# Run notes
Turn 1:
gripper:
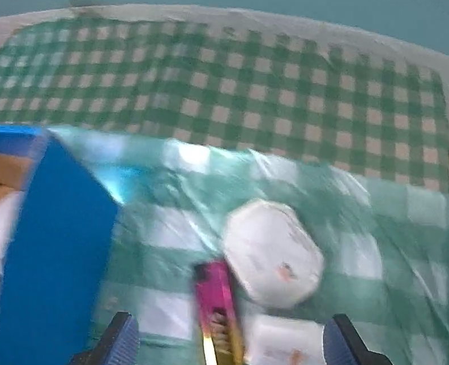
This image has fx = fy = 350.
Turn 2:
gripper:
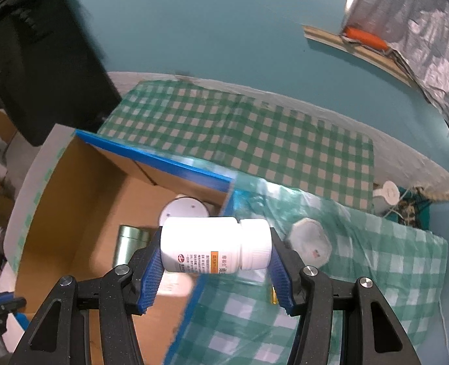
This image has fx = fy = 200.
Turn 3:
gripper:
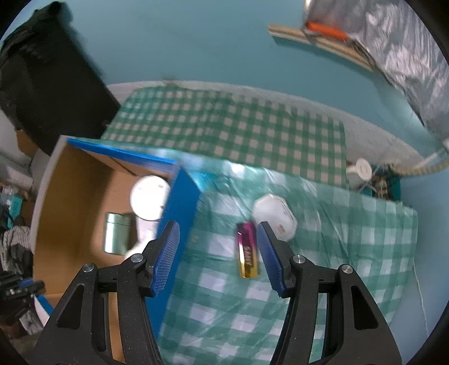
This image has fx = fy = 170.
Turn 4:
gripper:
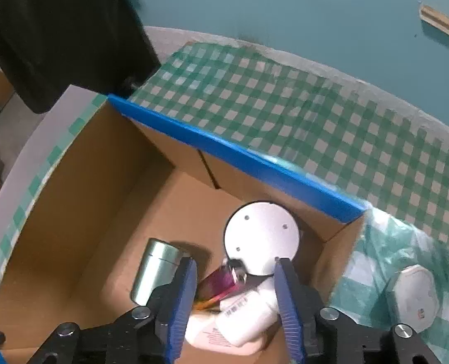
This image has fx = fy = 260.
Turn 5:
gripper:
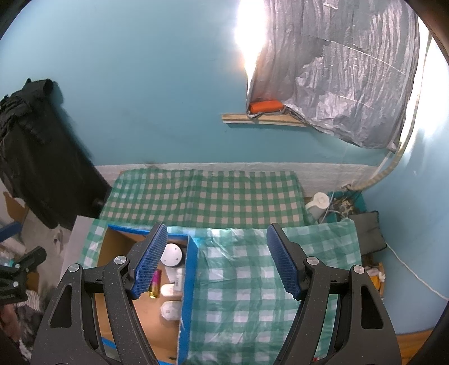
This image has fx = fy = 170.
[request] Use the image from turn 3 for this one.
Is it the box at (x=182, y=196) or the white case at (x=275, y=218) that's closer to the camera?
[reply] The box.
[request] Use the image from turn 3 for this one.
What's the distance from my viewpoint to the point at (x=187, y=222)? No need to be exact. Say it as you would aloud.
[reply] Twenty-two centimetres.
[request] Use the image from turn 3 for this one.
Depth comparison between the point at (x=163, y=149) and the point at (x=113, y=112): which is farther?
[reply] The point at (x=113, y=112).
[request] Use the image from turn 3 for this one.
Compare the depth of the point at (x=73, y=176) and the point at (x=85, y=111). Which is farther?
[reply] The point at (x=85, y=111).
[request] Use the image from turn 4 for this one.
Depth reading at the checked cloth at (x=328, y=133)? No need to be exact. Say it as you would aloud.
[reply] Sixty-four centimetres.
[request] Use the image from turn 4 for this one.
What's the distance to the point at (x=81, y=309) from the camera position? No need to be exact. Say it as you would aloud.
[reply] Twenty-four centimetres.
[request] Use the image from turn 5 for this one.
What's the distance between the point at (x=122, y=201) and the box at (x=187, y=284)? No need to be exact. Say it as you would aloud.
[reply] Eighty-five centimetres.
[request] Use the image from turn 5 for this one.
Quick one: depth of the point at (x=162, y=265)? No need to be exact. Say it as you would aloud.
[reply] Forty-one centimetres.
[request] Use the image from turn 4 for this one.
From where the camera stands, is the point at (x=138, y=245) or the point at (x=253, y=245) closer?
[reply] The point at (x=253, y=245).
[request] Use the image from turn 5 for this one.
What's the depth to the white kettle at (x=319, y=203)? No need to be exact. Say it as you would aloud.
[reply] Ninety-six centimetres.
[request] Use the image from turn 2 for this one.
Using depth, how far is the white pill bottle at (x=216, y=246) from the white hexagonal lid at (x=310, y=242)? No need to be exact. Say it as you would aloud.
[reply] Nineteen centimetres.
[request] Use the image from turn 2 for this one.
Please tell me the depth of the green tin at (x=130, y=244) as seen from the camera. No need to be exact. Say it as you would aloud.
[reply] Twenty-two centimetres.
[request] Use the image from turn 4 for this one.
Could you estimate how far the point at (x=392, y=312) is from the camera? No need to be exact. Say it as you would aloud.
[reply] Eighteen centimetres.
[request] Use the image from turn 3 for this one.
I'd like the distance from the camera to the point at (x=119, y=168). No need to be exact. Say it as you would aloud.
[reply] Twenty-six centimetres.
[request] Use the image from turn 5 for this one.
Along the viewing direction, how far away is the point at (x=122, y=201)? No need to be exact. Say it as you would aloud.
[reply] Ninety-seven centimetres.
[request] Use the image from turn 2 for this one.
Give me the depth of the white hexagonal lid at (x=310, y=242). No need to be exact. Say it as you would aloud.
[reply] Twenty-three centimetres.
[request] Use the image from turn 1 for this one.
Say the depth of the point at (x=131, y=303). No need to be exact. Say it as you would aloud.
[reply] Twenty-two centimetres.
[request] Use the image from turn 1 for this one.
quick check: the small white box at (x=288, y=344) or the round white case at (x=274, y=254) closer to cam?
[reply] The small white box.
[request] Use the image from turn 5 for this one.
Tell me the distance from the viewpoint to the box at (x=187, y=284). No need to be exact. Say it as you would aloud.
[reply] Thirty-one centimetres.
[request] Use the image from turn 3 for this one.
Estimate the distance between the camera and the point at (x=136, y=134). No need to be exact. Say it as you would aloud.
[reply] Seventy-six centimetres.
